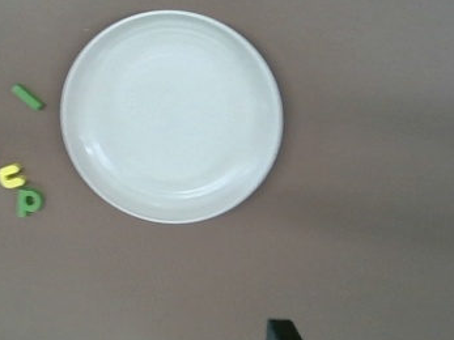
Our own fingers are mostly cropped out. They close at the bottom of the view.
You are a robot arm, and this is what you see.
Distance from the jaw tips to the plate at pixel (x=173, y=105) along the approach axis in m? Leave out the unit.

0.315

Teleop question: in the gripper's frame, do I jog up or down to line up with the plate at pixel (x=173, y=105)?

up

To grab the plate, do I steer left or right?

right

